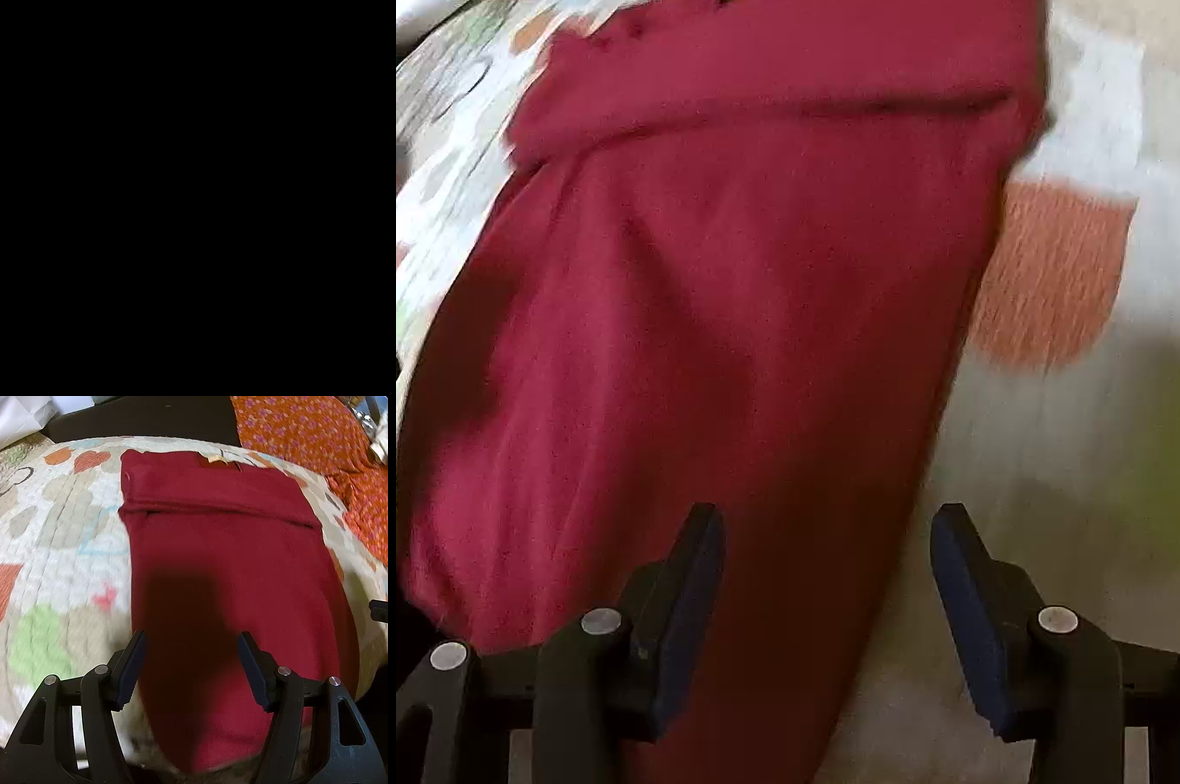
Prompt: how far is it the spot at column 818, row 549 to the spot at column 689, row 492
[A] 2.1 centimeters [B] 3.4 centimeters [C] 5.5 centimeters [D] 1.3 centimeters
Response: C

Prompt: Which is more close to camera, the spot at column 818, row 549 or the spot at column 539, row 703?
[A] the spot at column 539, row 703 [B] the spot at column 818, row 549
Response: A

Prompt: Which has the lower depth value, the spot at column 800, row 386 or the spot at column 440, row 442?
[A] the spot at column 440, row 442 [B] the spot at column 800, row 386
Response: B

Prompt: Compute the depth of the spot at column 1155, row 133 in camera coordinates.
[A] 8.6 centimeters [B] 4.0 centimeters [C] 1.9 centimeters [D] 18.4 centimeters
Response: D

Prompt: How far is it from the spot at column 483, row 424 over to the spot at column 539, row 703?
[A] 11.9 centimeters [B] 25.2 centimeters [C] 113.4 centimeters [D] 53.5 centimeters
Response: B

Prompt: The spot at column 440, row 442 to the spot at column 1155, row 133, how far?
[A] 92.5 centimeters [B] 42.9 centimeters
Response: B

Prompt: Let me know whether the spot at column 689, row 492 is farther from the camera than 9 centimeters.
[A] No [B] Yes
Response: B

